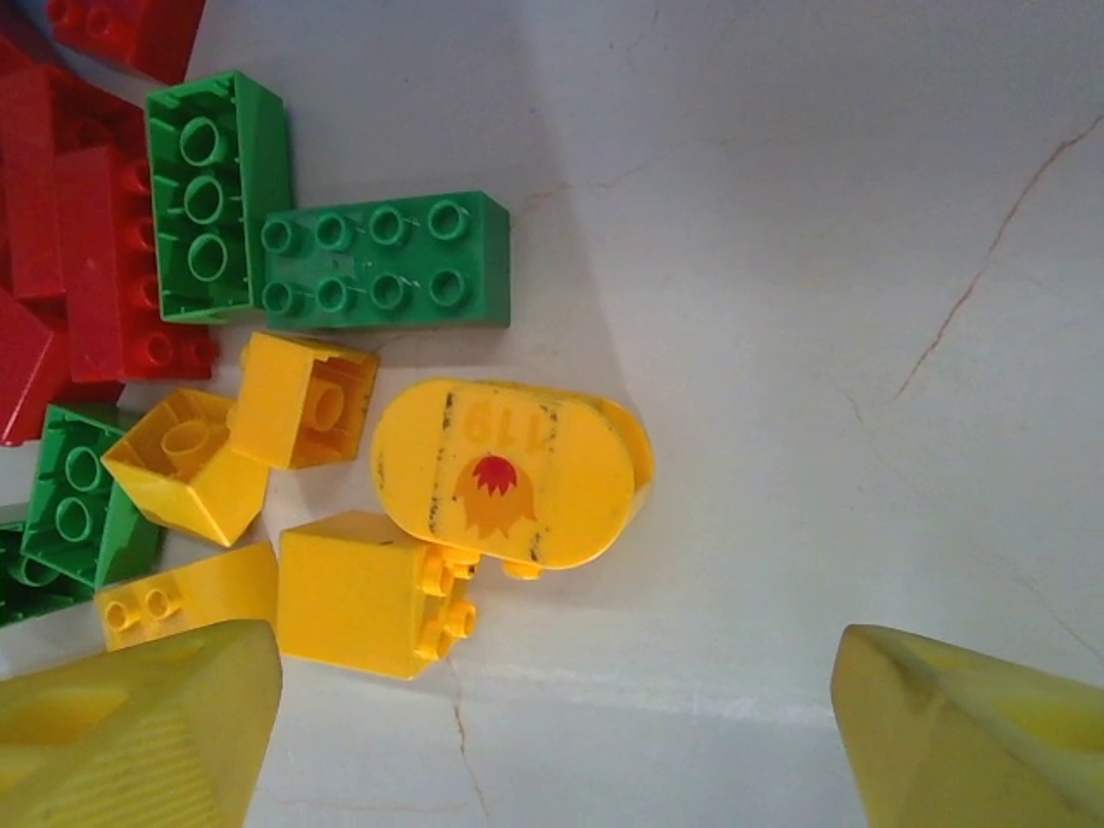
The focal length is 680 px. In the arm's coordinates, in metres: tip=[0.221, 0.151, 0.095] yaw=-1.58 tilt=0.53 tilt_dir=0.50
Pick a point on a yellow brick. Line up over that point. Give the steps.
Yellow brick: pixel (373, 602)
Where the gripper would land: (645, 542)
Error right in the picture ~ -0.060 m
Error up in the picture ~ -0.013 m
Picture right, in the arm's axes = (cos(yaw), sin(yaw)) = (cos(-1.58), sin(-1.58)) = (-0.009, -1.000)
Picture up, in the arm's axes = (-sin(yaw), cos(yaw)) = (1.000, -0.009)
Move = error right * picture right + error up * picture up = -0.060 * (-0.009, -1.000) + (-0.013) * (1.000, -0.009) = (-0.012, 0.060) m
New position = tip + move = (0.221, 0.151) + (-0.012, 0.060) = (0.209, 0.211) m
Distance to move = sqrt((-0.012)**2 + 0.060**2) = 0.061 m
Lined up to begin with (within 0.02 m)? 0.061 >= 0.02, so no
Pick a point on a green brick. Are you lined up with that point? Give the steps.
Green brick: pixel (219, 168)
Where the gripper would land: (645, 542)
Error right in the picture ~ -0.115 m
Error up in the picture ~ 0.100 m
Picture right, in the arm's axes = (cos(yaw), sin(yaw)) = (cos(-1.58), sin(-1.58)) = (-0.009, -1.000)
Picture up, in the arm's axes = (-sin(yaw), cos(yaw)) = (1.000, -0.009)
Move = error right * picture right + error up * picture up = -0.115 * (-0.009, -1.000) + 0.100 * (1.000, -0.009) = (0.101, 0.114) m
New position = tip + move = (0.221, 0.151) + (0.101, 0.114) = (0.322, 0.265) m
Distance to move = sqrt(0.101**2 + 0.114**2) = 0.152 m
Lined up (within 0.02 m)? 0.152 >= 0.02, so no
